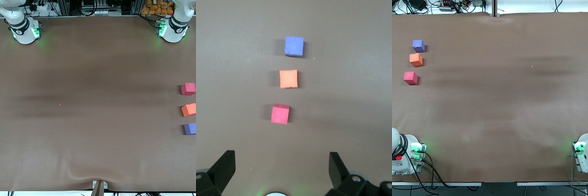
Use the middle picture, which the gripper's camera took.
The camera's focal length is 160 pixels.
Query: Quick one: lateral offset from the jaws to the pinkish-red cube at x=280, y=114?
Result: From here, 3.2 centimeters left.
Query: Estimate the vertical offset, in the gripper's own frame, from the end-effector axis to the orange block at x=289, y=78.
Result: Around 10.3 centimeters up, I think.
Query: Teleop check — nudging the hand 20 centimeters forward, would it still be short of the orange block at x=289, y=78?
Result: Yes
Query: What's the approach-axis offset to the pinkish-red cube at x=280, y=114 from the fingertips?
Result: Approximately 42.2 centimeters.
